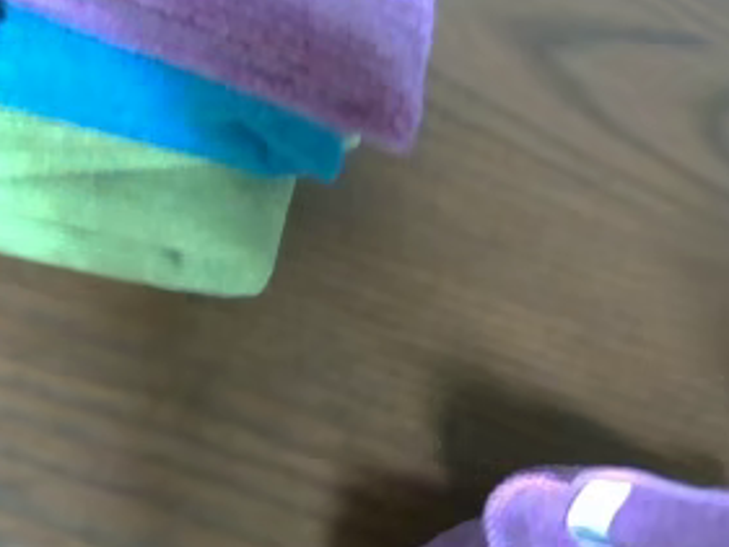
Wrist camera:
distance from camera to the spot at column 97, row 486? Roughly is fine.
Close to 24 cm.
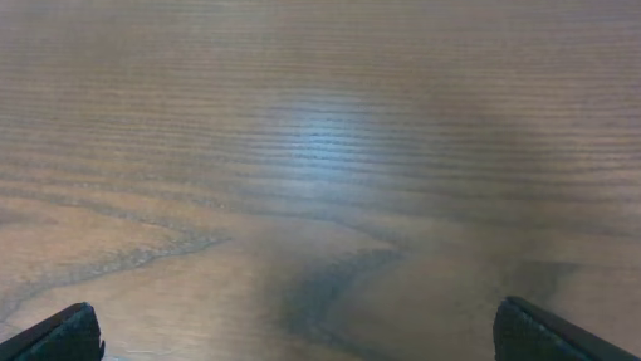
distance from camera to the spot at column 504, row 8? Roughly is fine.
Close to 26 cm.
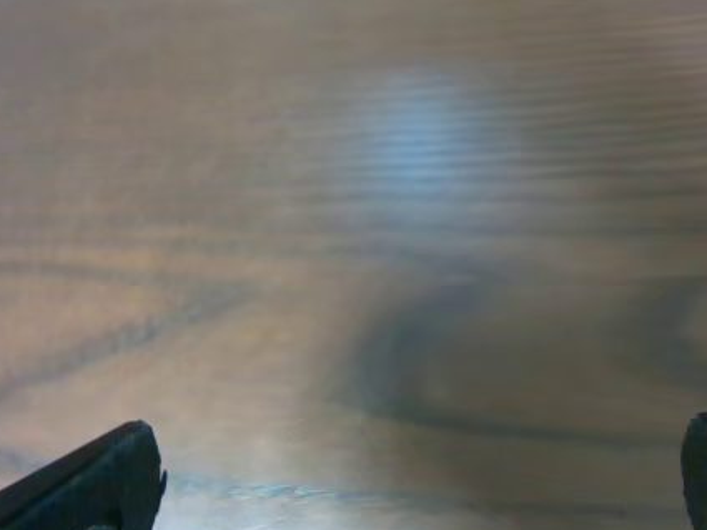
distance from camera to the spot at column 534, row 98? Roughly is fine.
Close to 20 cm.
